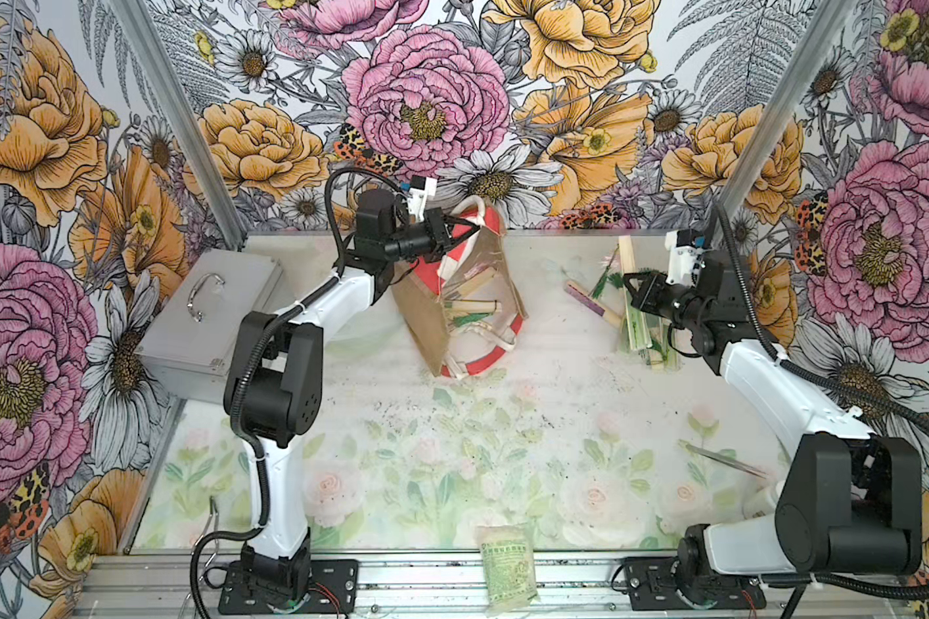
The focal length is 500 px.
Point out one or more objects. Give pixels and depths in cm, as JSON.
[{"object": "grey metal box with handle", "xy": [187, 347], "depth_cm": 85.9}, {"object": "green printed packet", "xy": [508, 550], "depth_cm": 76.3}]
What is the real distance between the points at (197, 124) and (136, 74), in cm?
14.9
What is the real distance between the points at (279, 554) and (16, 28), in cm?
75.3
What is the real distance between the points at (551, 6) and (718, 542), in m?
0.871
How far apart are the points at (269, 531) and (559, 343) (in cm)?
64.3
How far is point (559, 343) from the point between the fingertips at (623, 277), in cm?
22.5
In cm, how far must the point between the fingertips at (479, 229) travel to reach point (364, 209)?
22.6
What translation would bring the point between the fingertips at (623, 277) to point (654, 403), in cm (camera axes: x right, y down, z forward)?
8.3, 23.9, 6.8
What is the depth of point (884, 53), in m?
0.781
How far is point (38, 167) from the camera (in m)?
0.676
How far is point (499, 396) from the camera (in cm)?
95.3
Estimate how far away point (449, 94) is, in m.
0.995
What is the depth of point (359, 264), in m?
0.752
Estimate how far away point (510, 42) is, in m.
0.921
